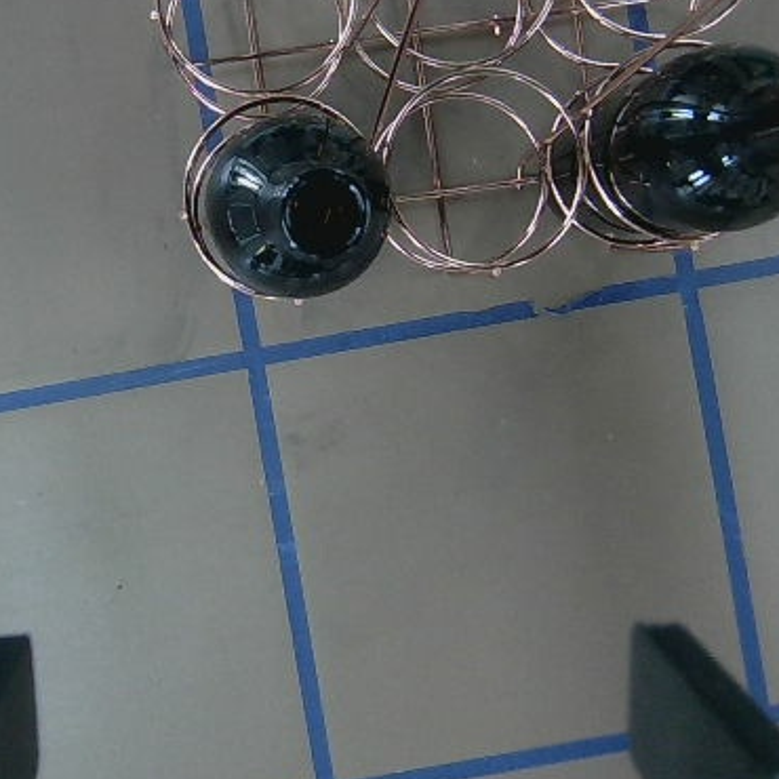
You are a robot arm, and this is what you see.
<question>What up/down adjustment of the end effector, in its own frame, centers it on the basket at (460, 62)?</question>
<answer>Up 5.5 in</answer>
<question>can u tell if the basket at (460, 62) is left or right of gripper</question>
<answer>Right</answer>
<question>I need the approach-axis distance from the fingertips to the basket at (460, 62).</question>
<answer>15.4 in</answer>
